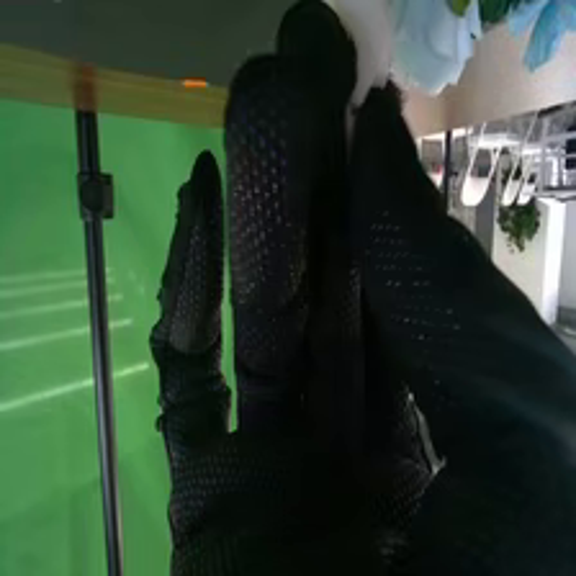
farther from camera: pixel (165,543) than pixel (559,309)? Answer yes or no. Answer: no
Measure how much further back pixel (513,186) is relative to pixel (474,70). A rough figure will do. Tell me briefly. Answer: Just about 2665mm.
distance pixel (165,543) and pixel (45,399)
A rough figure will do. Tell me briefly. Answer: Around 609mm.
